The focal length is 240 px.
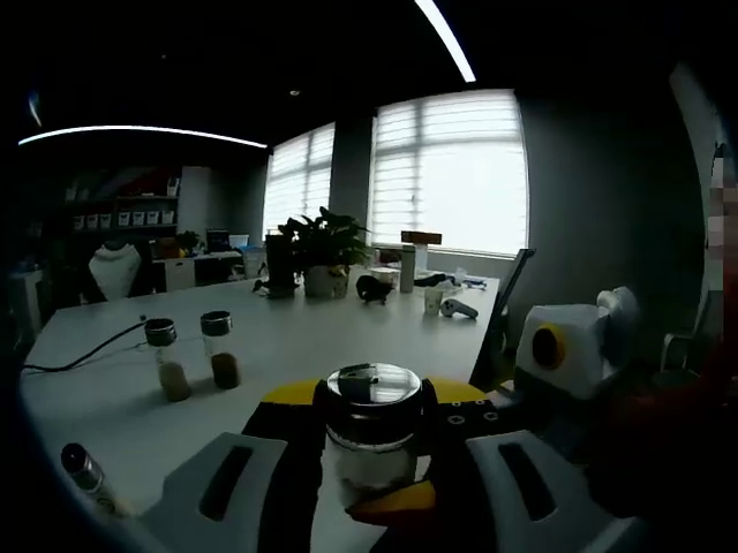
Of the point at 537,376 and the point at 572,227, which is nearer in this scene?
the point at 537,376

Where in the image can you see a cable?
(88, 355)

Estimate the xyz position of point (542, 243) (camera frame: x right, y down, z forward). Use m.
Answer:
(1.409, -0.257, 1.698)

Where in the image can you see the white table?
(346, 328)

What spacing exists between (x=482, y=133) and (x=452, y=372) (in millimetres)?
2342

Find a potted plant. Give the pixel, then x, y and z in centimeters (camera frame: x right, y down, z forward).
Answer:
[323,247], at (-21.1, -10.7, 94.6)

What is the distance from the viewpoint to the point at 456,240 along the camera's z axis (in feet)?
7.356

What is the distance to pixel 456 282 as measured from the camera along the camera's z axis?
1.305m

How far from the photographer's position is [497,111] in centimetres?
177.6

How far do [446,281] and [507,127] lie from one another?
1817 millimetres

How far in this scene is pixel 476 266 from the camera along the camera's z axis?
2.139 m

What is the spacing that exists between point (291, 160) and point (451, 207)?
2.729 m

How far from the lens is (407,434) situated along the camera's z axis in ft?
0.278

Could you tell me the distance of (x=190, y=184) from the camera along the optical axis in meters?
3.535

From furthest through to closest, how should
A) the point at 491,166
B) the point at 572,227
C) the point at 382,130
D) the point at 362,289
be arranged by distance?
the point at 382,130 > the point at 491,166 > the point at 572,227 > the point at 362,289

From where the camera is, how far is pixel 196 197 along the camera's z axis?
369.5cm

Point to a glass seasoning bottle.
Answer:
[371, 444]

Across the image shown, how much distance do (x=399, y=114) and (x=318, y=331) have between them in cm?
272.2

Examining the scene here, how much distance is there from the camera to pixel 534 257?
175.4cm

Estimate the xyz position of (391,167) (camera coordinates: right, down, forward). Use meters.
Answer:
(0.167, -1.194, 2.537)

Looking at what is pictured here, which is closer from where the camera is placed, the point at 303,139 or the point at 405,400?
the point at 405,400
